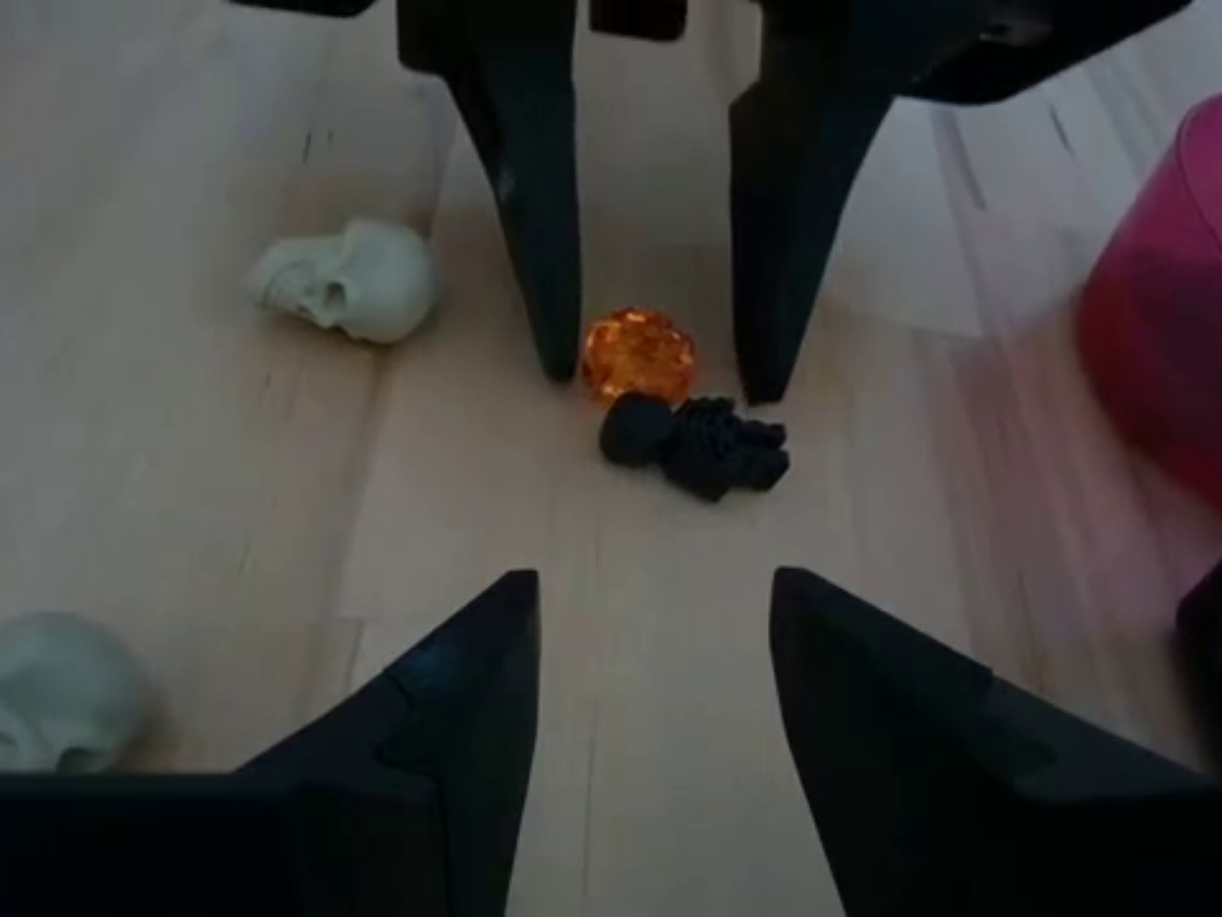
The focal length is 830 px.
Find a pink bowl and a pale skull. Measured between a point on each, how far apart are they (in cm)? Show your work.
Pink bowl: at (1218, 380), depth ≈ 16.9 cm
Pale skull: at (352, 281), depth ≈ 15.0 cm
Difference across the image ≈ 17.4 cm
Depth difference = 16.9 - 15.0 = 1.9 cm
Distance = sqrt(difference across the image^2 + depth difference^2) = sqrt(17.4^2 + 1.9^2) = 17.5 cm
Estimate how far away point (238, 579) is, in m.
0.13
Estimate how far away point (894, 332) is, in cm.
19.6
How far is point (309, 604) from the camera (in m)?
0.13
